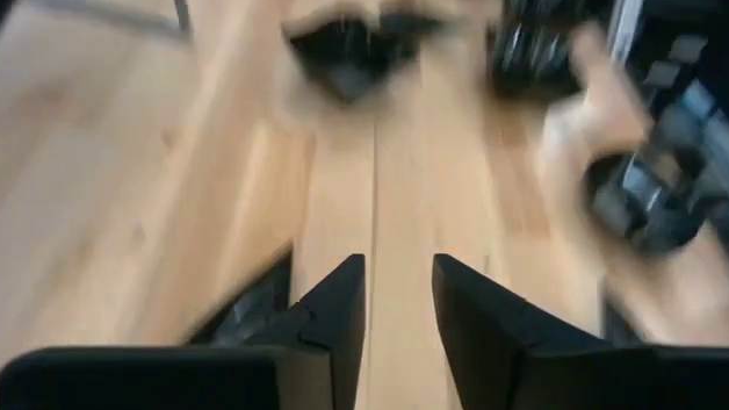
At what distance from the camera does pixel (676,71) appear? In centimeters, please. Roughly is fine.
54 cm
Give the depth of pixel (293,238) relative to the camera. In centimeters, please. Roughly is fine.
23 cm
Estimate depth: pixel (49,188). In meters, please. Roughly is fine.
0.22 m
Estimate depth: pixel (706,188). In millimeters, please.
316 mm
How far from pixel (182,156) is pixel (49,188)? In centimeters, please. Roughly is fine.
8 cm
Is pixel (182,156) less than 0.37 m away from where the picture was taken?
yes
